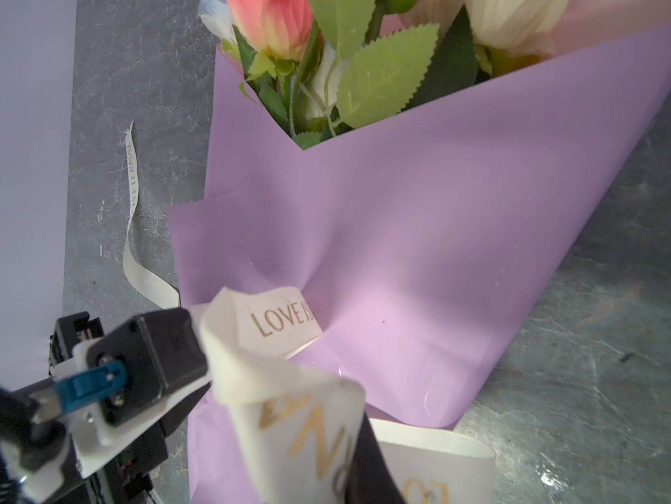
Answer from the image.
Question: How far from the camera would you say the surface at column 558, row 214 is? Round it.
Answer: Approximately 4in.

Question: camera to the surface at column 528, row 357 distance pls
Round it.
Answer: Approximately 6in.

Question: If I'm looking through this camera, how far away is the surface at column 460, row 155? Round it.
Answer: Approximately 4in.

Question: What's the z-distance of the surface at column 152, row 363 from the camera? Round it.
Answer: Approximately 4in.

